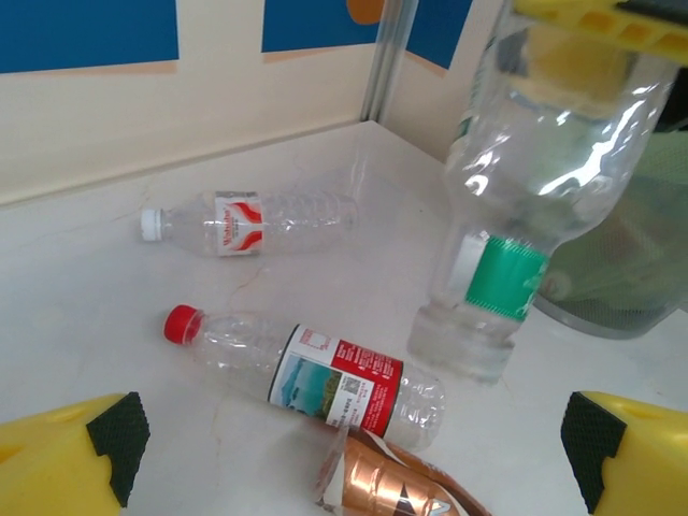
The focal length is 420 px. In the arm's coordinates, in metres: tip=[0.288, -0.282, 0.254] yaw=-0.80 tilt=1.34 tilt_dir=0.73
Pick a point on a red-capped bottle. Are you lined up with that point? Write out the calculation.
Red-capped bottle: pixel (324, 371)
Where the gripper would land, going straight down: below the picture
Offset right in the picture ≈ 0.016 m
Offset up in the picture ≈ 0.140 m
Picture right, in the arm's axes = (cos(yaw), sin(yaw)) = (cos(-0.80), sin(-0.80)) = (0.697, -0.717)
Picture up, in the arm's axes = (-sin(yaw), cos(yaw)) = (0.717, 0.697)
Move = offset right * picture right + offset up * picture up = 0.016 * (0.697, -0.717) + 0.140 * (0.717, 0.697) = (0.112, 0.086) m
New position = tip + move = (0.288, -0.282) + (0.112, 0.086) = (0.400, -0.196) m
Distance to move = sqrt(0.112^2 + 0.086^2) = 0.141 m
Lined up (within 0.02 m)? 0.141 >= 0.02, so no
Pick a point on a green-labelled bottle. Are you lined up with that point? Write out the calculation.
Green-labelled bottle: pixel (538, 161)
Where the gripper would land, going straight down: below the picture
Offset right in the picture ≈ 0.062 m
Offset up in the picture ≈ 0.088 m
Picture right, in the arm's axes = (cos(yaw), sin(yaw)) = (cos(-0.80), sin(-0.80)) = (0.697, -0.717)
Picture up, in the arm's axes = (-sin(yaw), cos(yaw)) = (0.717, 0.697)
Move = offset right * picture right + offset up * picture up = 0.062 * (0.697, -0.717) + 0.088 * (0.717, 0.697) = (0.106, 0.017) m
New position = tip + move = (0.288, -0.282) + (0.106, 0.017) = (0.394, -0.265) m
Distance to move = sqrt(0.106^2 + 0.017^2) = 0.107 m
Lined up (within 0.02 m)? 0.107 >= 0.02, so no
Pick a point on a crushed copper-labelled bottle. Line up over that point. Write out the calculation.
Crushed copper-labelled bottle: pixel (387, 496)
Where the gripper would land, going straight down: below the picture
Offset right in the picture ≈ 0.058 m
Offset up in the picture ≈ 0.055 m
Picture right, in the arm's axes = (cos(yaw), sin(yaw)) = (cos(-0.80), sin(-0.80)) = (0.697, -0.717)
Picture up, in the arm's axes = (-sin(yaw), cos(yaw)) = (0.717, 0.697)
Move = offset right * picture right + offset up * picture up = 0.058 * (0.697, -0.717) + 0.055 * (0.717, 0.697) = (0.080, -0.003) m
New position = tip + move = (0.288, -0.282) + (0.080, -0.003) = (0.368, -0.285) m
Distance to move = sqrt(0.080^2 + (-0.003)^2) = 0.080 m
Lined up already (within 0.02 m)? 0.080 >= 0.02, so no
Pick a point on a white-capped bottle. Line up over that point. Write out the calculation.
White-capped bottle: pixel (248, 220)
Where the gripper would land, going straight down: below the picture
Offset right in the picture ≈ -0.070 m
Offset up in the picture ≈ 0.305 m
Picture right, in the arm's axes = (cos(yaw), sin(yaw)) = (cos(-0.80), sin(-0.80)) = (0.697, -0.717)
Picture up, in the arm's axes = (-sin(yaw), cos(yaw)) = (0.717, 0.697)
Move = offset right * picture right + offset up * picture up = -0.070 * (0.697, -0.717) + 0.305 * (0.717, 0.697) = (0.170, 0.263) m
New position = tip + move = (0.288, -0.282) + (0.170, 0.263) = (0.458, -0.019) m
Distance to move = sqrt(0.170^2 + 0.263^2) = 0.313 m
Lined up already (within 0.02 m)? 0.313 >= 0.02, so no
